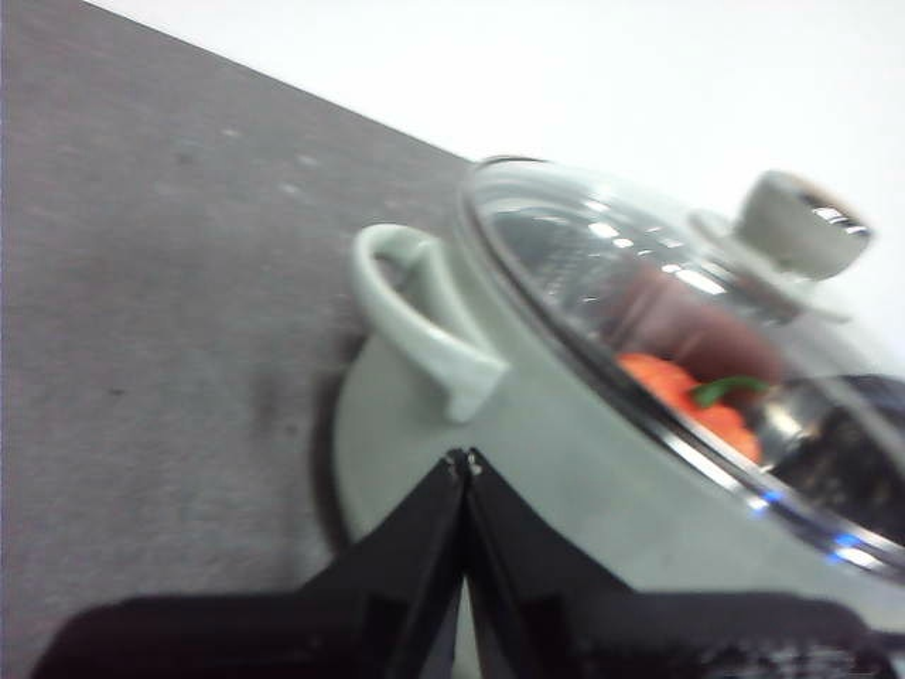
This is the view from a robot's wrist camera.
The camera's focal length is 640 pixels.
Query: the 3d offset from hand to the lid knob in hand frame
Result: Right 11.5 cm, up 3.2 cm and forward 10.9 cm
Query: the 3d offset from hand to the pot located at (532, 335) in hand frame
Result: Right 2.0 cm, up 0.9 cm and forward 5.5 cm
